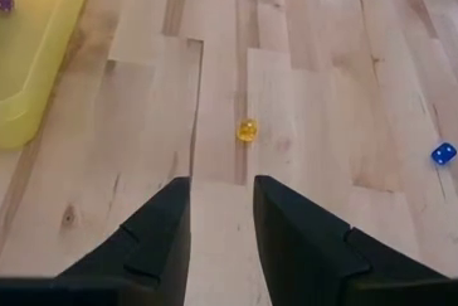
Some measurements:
Reading the photo left to right like a line of English text, do you come to the tiny blue die at (444, 153) after or before the photo's centre? After
Does hugging the left side of the frame give less or more clearance from the tiny blue die at (444, 153) than hugging the right side? More
